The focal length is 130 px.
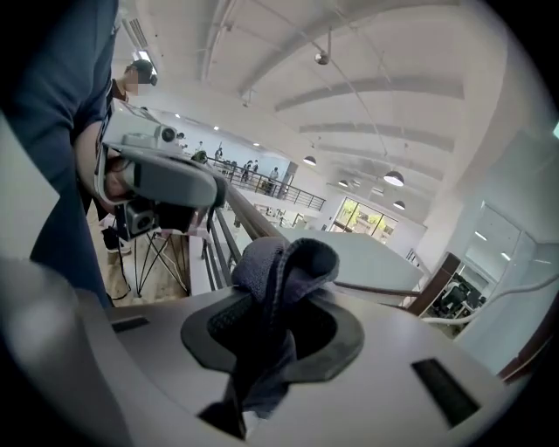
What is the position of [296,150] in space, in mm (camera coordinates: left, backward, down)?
(-824, -5241, -2999)

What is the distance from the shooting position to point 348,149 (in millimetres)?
4409

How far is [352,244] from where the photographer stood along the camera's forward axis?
151.0 cm

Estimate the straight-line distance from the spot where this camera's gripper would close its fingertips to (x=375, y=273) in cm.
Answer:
168.6

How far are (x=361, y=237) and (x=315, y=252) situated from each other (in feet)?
5.671

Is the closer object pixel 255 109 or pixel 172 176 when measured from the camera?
pixel 172 176

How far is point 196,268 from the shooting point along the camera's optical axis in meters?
1.202

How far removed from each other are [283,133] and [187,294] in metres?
5.754

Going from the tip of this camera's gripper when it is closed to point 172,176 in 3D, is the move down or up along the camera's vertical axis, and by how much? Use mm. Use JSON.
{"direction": "up", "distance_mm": 86}

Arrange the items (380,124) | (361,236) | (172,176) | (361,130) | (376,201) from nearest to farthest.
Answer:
(172,176) → (361,236) → (380,124) → (361,130) → (376,201)

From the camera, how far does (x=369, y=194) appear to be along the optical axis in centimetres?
523.9

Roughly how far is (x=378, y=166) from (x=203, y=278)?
6119 mm

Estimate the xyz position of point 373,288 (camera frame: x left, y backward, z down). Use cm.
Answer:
(-107.4, -119.4, 75.9)

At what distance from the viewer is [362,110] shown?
95.24 inches

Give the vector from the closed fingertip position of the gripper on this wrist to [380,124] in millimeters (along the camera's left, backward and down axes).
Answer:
(-2712, -2377, -2584)

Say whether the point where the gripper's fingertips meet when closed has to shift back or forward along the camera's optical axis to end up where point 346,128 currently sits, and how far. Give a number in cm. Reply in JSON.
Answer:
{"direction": "forward", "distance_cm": 330.8}

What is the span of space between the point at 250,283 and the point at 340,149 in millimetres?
5936

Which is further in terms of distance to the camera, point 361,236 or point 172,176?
point 361,236

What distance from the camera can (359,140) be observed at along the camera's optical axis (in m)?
3.572

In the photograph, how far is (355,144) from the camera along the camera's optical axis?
3.941 meters

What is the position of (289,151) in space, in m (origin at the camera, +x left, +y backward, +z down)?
(-0.519, -5.197, -2.922)

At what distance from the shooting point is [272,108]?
4.058 metres

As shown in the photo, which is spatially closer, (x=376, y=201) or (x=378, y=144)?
(x=378, y=144)

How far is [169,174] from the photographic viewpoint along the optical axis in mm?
80

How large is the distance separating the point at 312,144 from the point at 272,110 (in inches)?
86.02

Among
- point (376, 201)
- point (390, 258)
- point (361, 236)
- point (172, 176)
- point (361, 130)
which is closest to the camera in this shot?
point (172, 176)

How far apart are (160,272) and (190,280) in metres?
0.361
